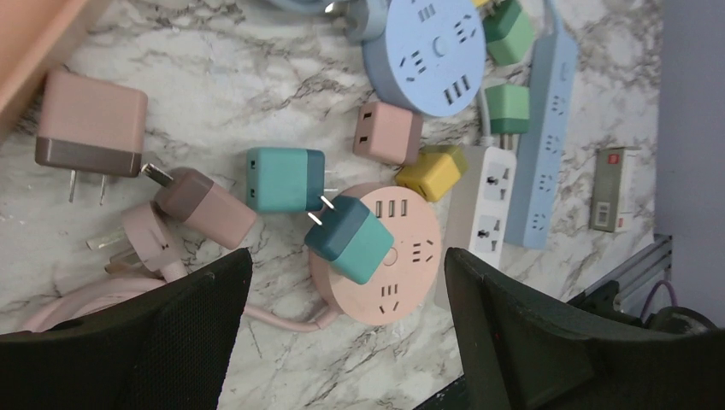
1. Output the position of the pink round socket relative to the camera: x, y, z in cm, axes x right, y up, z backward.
(1.0, -7.1, -28.2)
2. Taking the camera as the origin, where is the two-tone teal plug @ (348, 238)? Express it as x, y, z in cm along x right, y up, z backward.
(-1.1, -1.8, -22.7)
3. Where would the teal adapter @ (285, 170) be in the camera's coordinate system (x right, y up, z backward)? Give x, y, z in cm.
(-5.0, 2.5, -23.0)
